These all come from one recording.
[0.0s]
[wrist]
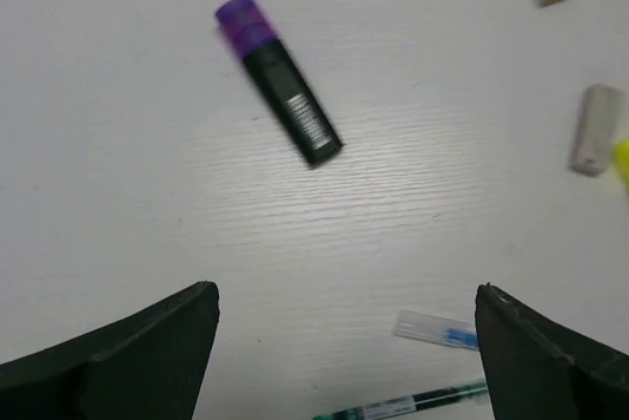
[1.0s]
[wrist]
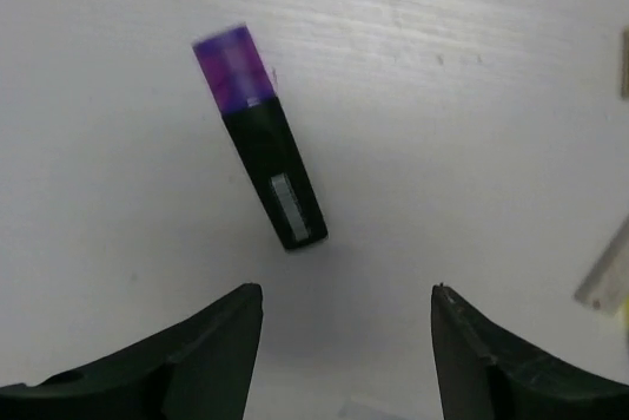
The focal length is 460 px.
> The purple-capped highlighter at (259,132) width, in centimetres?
About 2.6 cm across.
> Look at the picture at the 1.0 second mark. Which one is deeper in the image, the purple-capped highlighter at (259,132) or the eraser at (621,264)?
The eraser.
